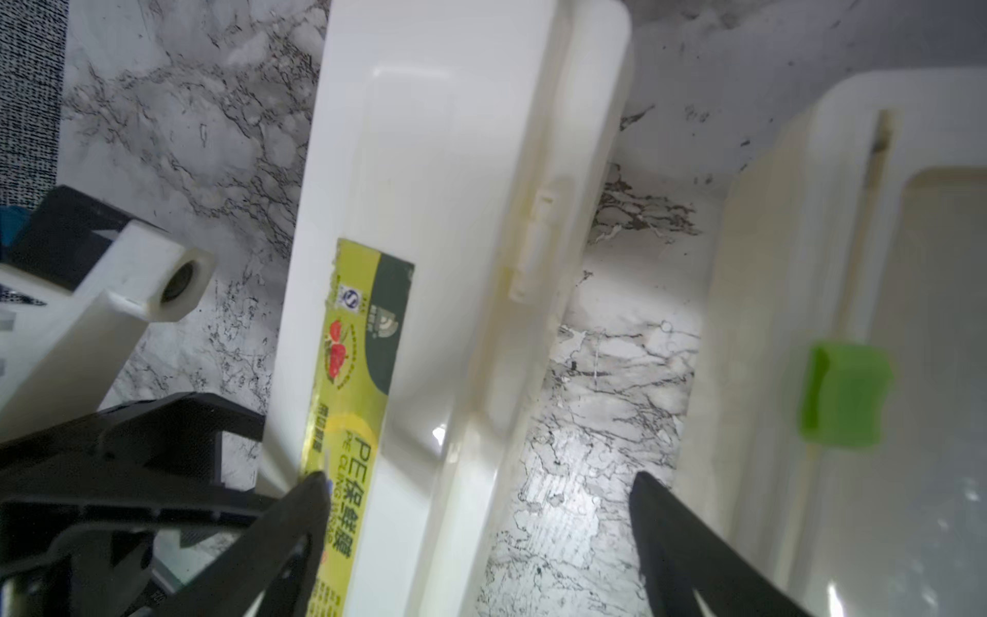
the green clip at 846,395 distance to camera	3 in
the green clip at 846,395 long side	1 in
